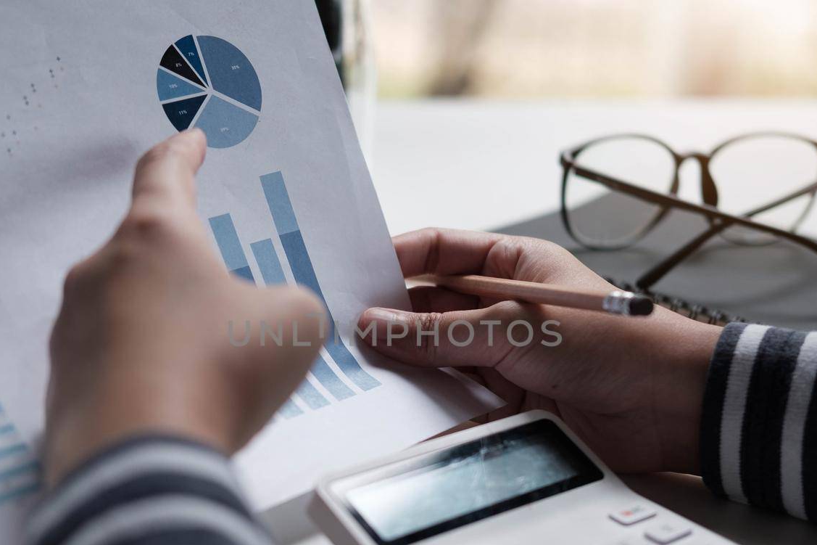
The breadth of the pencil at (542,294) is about 0.3 inches.
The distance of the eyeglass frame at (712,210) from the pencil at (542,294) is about 8.6 inches.
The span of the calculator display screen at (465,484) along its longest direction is 3.2 inches.
